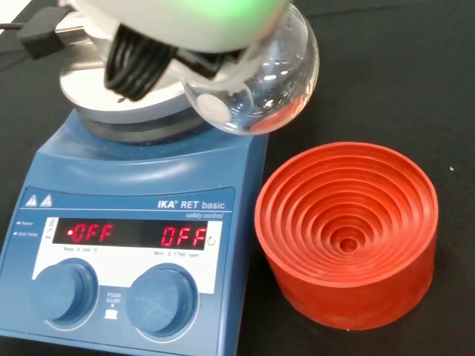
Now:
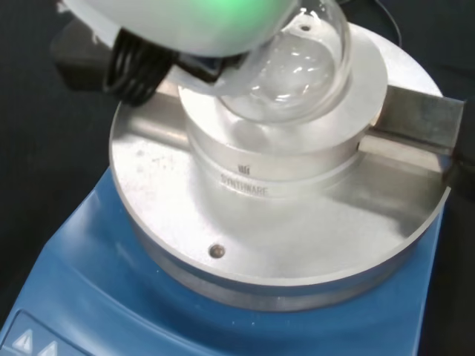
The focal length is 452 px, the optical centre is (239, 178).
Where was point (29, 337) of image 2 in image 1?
[34, 198]
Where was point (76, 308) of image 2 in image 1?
[59, 174]
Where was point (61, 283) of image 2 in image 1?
[49, 166]
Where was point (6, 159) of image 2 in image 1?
[17, 154]
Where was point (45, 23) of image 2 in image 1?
[33, 75]
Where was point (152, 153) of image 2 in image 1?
[85, 75]
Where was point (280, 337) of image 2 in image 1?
[178, 152]
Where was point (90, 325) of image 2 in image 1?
[68, 179]
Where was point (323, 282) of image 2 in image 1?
[181, 97]
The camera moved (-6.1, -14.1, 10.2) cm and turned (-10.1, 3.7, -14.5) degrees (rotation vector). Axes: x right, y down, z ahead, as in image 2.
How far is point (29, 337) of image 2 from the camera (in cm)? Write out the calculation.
In image 1: (34, 198)
Lens distortion: small
Without the rotation = (34, 198) rotated by (10.1, -3.7, 14.5) degrees = (6, 59)
Disparity in y = 59 - 337 = -278 px
Pixels from centre = 59 - 178 = -119 px
Depth = (focal length × move down - pixels from centre × move ahead) / disparity = (452 × (-14.1) - (-119) × 10.2) / (-278) = (-6373.2 - (-1213.8)) / (-278) = -5159.4 / (-278) = 18.6 cm
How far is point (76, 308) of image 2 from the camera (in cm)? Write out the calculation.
In image 1: (59, 174)
Lens distortion: small
Without the rotation = (59, 174) rotated by (10.1, -3.7, 14.5) degrees = (37, 41)
Disparity in y = 41 - 308 = -267 px
Pixels from centre = 41 - 178 = -137 px
Depth = (focal length × move down - pixels from centre × move ahead) / disparity = (452 × (-14.1) - (-137) × 10.2) / (-267) = (-6373.2 - (-1397.4)) / (-267) = -4975.8 / (-267) = 18.6 cm
